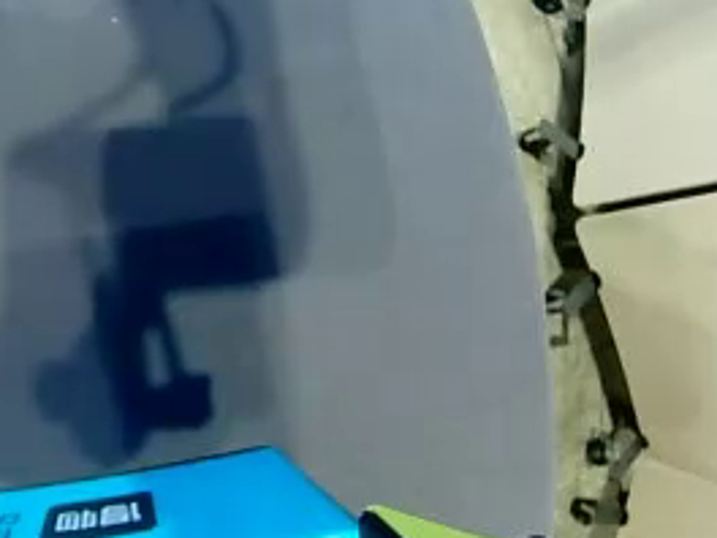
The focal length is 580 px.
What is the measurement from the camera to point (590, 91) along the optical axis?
139.3 centimetres

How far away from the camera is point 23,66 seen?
0.978 feet

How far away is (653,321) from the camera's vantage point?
122.5 cm

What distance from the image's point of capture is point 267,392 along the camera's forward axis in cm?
34.8

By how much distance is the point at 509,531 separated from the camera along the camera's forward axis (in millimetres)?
424

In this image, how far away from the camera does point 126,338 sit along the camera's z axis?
12.38 inches

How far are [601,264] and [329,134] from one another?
3.764 feet

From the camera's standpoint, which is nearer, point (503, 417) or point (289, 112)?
point (289, 112)

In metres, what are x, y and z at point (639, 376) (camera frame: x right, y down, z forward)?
(0.748, 0.249, 1.342)

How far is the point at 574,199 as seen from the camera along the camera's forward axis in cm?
134.7

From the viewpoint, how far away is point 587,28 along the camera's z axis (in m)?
1.463

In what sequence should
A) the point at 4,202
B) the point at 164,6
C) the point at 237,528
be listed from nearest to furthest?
1. the point at 237,528
2. the point at 4,202
3. the point at 164,6

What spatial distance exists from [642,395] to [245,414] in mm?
1340

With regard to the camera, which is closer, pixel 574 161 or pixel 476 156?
pixel 476 156

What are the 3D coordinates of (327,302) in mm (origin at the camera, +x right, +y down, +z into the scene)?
(-20, 22, 368)

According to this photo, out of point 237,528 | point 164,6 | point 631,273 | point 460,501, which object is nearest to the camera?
point 237,528

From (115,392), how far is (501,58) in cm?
140.0

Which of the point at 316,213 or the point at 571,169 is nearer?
the point at 316,213

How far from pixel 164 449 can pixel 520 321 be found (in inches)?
10.82

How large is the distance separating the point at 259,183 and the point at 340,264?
7.4 cm

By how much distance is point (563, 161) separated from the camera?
56.65 inches

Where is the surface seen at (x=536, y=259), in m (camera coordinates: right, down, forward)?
(0.144, -0.009, 0.443)

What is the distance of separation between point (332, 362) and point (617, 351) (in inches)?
54.27
